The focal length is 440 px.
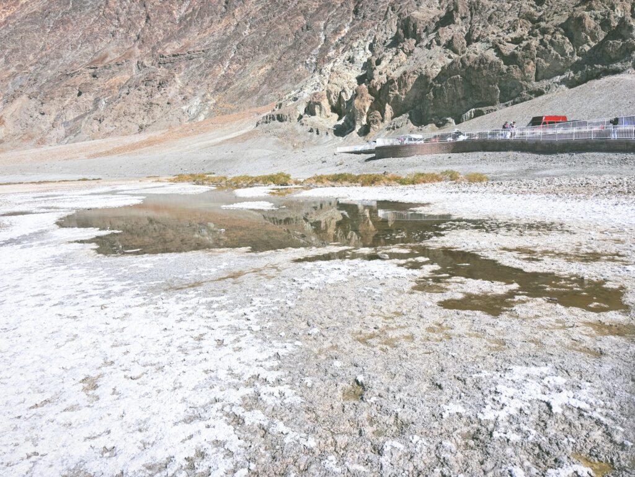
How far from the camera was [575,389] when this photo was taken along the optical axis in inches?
145

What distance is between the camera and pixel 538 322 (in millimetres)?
5117

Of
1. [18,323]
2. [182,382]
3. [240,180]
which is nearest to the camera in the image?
[182,382]

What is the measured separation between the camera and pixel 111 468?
3.07 m

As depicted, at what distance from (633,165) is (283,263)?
18587 millimetres

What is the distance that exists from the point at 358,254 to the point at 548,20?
49772 mm

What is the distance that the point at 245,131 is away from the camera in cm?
7725

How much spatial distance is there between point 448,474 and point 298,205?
1680cm

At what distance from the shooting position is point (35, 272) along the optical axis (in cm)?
840

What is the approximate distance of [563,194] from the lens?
15.9 metres

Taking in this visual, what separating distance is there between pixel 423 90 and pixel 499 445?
5350cm

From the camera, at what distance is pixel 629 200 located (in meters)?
13.2

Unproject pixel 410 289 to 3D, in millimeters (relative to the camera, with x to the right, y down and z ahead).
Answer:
(1385, 750, 6520)

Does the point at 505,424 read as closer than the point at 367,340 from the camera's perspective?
Yes

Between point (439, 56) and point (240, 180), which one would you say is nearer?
point (240, 180)

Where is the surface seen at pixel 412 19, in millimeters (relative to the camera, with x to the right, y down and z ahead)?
(13511, -31027, 62375)

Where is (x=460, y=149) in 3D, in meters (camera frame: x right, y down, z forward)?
(10.33, -6.38, 31.75)

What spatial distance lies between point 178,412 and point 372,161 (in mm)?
34650

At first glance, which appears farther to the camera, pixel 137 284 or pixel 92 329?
pixel 137 284

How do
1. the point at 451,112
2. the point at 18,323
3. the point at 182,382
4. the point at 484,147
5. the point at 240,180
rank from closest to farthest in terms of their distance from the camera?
the point at 182,382 < the point at 18,323 < the point at 484,147 < the point at 240,180 < the point at 451,112

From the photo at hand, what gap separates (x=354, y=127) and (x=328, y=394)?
191 feet

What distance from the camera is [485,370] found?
407 centimetres

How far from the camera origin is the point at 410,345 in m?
4.66
